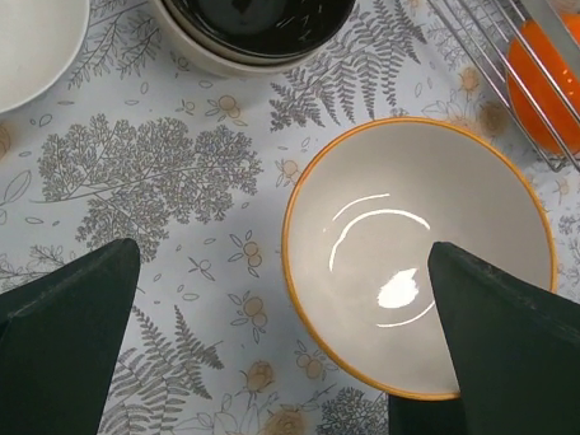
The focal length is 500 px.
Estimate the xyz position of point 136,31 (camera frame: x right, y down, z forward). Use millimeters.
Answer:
(-94, -114, 299)

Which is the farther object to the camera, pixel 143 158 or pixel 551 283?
pixel 143 158

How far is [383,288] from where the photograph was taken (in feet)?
0.758

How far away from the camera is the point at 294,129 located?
339mm

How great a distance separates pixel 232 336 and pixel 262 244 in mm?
60

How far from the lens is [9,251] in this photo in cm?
26.7

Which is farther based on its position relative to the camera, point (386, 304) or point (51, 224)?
point (51, 224)

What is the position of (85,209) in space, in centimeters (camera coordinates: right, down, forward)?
(-11.7, -0.5, 28.4)

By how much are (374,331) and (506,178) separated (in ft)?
0.287

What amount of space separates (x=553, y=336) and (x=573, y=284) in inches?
16.47

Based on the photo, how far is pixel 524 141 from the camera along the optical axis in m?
0.428

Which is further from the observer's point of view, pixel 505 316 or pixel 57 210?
pixel 57 210

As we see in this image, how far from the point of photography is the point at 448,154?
215 mm

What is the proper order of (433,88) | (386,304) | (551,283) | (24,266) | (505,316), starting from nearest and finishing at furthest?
(505,316)
(551,283)
(386,304)
(24,266)
(433,88)

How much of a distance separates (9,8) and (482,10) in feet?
1.177

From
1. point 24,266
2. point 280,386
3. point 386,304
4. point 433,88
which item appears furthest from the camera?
point 433,88

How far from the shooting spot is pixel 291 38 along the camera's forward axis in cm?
27.7

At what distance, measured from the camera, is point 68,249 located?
27.9 centimetres

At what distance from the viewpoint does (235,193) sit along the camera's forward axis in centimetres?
32.0

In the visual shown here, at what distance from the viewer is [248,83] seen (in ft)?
1.075

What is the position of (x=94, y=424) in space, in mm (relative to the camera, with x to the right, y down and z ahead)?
(-46, 49, 120)

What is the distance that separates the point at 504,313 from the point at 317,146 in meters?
0.256

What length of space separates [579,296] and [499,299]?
0.408 meters
